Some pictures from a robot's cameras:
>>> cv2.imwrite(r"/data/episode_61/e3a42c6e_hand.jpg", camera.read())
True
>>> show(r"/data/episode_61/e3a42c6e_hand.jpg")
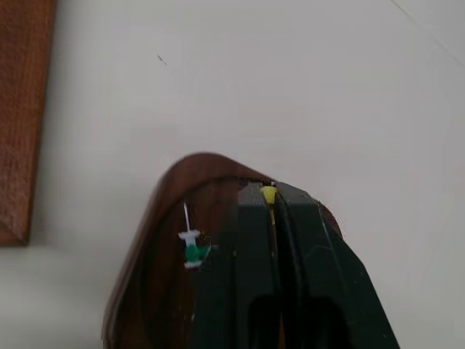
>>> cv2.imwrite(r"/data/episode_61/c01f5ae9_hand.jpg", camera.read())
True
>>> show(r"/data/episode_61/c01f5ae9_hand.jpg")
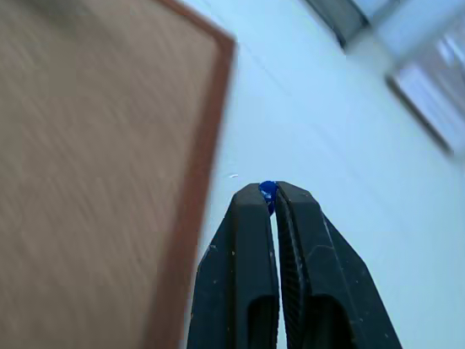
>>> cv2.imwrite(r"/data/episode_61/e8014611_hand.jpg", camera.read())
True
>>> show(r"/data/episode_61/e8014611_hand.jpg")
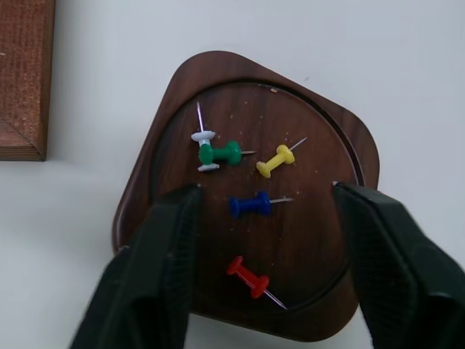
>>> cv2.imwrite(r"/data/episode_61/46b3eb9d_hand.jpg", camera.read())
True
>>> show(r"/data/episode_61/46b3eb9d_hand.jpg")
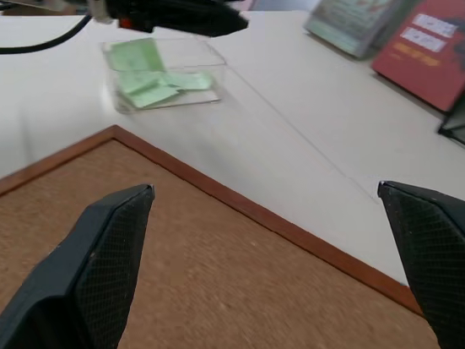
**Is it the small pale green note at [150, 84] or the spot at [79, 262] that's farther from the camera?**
In terms of distance to the camera, between the small pale green note at [150, 84] and the spot at [79, 262] the larger belongs to the small pale green note at [150, 84].

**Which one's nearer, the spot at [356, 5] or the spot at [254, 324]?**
Between the spot at [254, 324] and the spot at [356, 5], the nearer to the camera turns out to be the spot at [254, 324].

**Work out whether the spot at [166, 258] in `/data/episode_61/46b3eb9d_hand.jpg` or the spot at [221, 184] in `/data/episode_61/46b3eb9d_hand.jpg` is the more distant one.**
From the camera's viewpoint, the farther of the spot at [166, 258] in `/data/episode_61/46b3eb9d_hand.jpg` and the spot at [221, 184] in `/data/episode_61/46b3eb9d_hand.jpg` is the spot at [221, 184] in `/data/episode_61/46b3eb9d_hand.jpg`.

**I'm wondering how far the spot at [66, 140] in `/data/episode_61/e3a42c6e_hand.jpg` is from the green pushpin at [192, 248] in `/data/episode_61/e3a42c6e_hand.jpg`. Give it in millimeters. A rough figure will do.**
The actual distance between the green pushpin at [192, 248] in `/data/episode_61/e3a42c6e_hand.jpg` and the spot at [66, 140] in `/data/episode_61/e3a42c6e_hand.jpg` is close to 63 mm.

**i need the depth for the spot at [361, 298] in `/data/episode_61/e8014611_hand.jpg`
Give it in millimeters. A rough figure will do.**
Looking through the camera, the spot at [361, 298] in `/data/episode_61/e8014611_hand.jpg` is about 83 mm away.

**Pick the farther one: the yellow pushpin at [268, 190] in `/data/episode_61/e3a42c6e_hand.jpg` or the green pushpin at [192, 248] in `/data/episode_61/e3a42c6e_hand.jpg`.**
Of the yellow pushpin at [268, 190] in `/data/episode_61/e3a42c6e_hand.jpg` and the green pushpin at [192, 248] in `/data/episode_61/e3a42c6e_hand.jpg`, the more remote from the camera is the green pushpin.

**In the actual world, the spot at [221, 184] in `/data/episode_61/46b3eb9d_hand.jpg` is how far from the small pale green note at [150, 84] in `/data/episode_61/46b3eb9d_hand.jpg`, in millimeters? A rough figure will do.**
Taking depth into account, the spot at [221, 184] in `/data/episode_61/46b3eb9d_hand.jpg` and the small pale green note at [150, 84] in `/data/episode_61/46b3eb9d_hand.jpg` are 183 mm apart.

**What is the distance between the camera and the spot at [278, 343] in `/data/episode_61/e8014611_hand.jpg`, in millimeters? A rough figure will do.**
The spot at [278, 343] in `/data/episode_61/e8014611_hand.jpg` lies at roughly 115 mm from the camera.

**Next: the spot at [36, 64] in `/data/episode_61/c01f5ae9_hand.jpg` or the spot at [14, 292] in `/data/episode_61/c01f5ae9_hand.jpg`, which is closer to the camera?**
Between the spot at [36, 64] in `/data/episode_61/c01f5ae9_hand.jpg` and the spot at [14, 292] in `/data/episode_61/c01f5ae9_hand.jpg`, the one more in the foreground is the spot at [14, 292] in `/data/episode_61/c01f5ae9_hand.jpg`.

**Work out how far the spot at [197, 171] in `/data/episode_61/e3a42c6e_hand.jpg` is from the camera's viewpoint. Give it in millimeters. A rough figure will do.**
The distance between the lens and the spot at [197, 171] in `/data/episode_61/e3a42c6e_hand.jpg` is 132 mm.

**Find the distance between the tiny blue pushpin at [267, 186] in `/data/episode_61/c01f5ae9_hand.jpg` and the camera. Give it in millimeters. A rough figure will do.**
The z-distance from the camera to the tiny blue pushpin at [267, 186] in `/data/episode_61/c01f5ae9_hand.jpg` is 97 mm.

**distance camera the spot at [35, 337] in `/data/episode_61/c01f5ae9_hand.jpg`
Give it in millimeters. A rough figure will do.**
The spot at [35, 337] in `/data/episode_61/c01f5ae9_hand.jpg` lies at roughly 124 mm from the camera.

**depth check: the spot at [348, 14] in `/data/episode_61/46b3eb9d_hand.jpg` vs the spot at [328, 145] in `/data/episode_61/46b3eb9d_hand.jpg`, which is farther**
When the spot at [348, 14] in `/data/episode_61/46b3eb9d_hand.jpg` and the spot at [328, 145] in `/data/episode_61/46b3eb9d_hand.jpg` are compared by camera distance, the farther is the spot at [348, 14] in `/data/episode_61/46b3eb9d_hand.jpg`.

